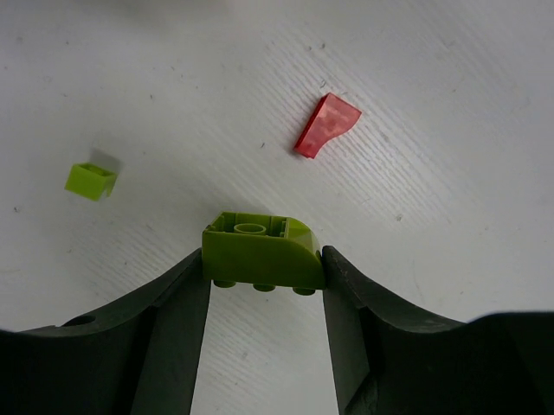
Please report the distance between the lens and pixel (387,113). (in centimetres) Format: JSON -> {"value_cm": 18.3}
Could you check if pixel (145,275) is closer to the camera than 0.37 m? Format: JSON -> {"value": true}
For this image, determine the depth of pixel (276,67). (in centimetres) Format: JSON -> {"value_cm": 17.3}
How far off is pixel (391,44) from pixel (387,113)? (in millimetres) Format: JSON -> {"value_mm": 35}
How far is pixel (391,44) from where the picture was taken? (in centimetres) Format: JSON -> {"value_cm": 17.6}
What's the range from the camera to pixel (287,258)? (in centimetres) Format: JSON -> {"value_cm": 12.6}
